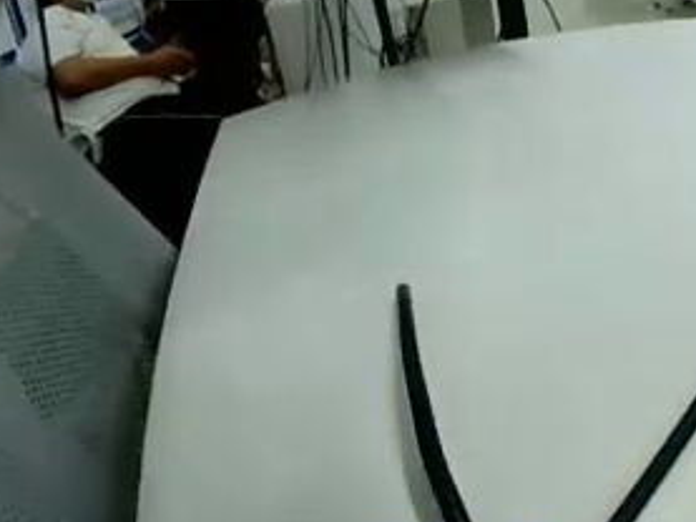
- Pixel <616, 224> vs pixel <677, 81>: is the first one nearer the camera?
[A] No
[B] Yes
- B
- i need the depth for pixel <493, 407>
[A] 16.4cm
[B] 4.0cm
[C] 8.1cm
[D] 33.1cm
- A
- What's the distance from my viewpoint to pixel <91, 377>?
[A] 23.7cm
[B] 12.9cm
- A
